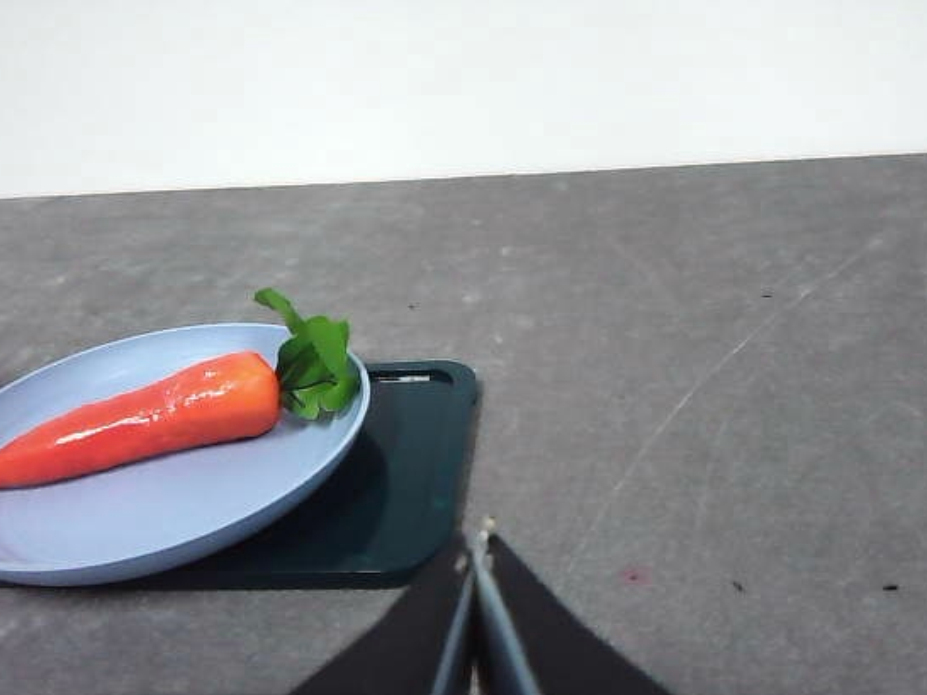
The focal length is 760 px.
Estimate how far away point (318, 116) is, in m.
0.726
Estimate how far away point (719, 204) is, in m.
0.628
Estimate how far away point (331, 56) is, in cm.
69.6
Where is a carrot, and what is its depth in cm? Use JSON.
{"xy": [136, 420], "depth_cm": 34.7}
